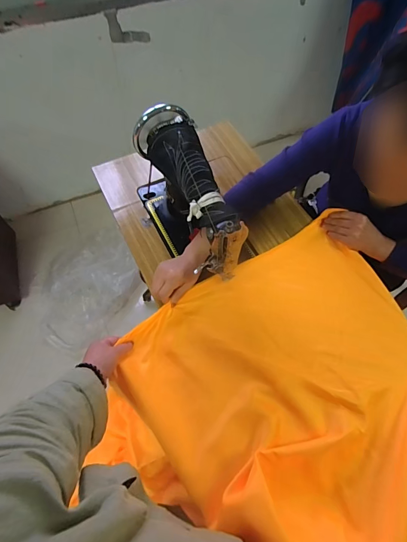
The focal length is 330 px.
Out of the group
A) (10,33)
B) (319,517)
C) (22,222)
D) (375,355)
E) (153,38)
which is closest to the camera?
(319,517)

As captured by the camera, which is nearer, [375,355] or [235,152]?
[375,355]

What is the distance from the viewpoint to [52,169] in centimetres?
151.8

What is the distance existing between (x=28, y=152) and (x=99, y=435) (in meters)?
1.33

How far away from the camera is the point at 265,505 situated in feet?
1.59

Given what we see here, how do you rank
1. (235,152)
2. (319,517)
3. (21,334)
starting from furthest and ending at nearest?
(21,334) → (235,152) → (319,517)

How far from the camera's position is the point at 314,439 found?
0.56 metres

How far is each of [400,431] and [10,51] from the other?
1.57 m

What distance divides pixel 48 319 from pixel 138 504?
4.101 ft

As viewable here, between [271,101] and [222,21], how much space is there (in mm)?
476

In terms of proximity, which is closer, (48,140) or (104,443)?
(104,443)

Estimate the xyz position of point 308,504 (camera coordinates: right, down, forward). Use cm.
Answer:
(16.3, 36.3, 52.3)

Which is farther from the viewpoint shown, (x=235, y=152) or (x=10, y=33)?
(x=10, y=33)

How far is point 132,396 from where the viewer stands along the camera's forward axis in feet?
1.96

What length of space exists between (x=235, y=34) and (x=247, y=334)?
4.463ft

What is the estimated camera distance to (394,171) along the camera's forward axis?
62.3cm

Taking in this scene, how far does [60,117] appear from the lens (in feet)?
4.53

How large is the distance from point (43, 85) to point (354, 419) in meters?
1.50

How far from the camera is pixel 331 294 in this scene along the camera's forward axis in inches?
27.04

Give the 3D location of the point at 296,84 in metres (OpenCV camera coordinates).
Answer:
(0.478, -0.965, 1.655)

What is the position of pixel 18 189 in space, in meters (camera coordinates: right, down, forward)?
(-0.864, -0.381, 1.519)

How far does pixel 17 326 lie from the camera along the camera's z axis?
140.8cm

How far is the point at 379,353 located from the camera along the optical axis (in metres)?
0.63
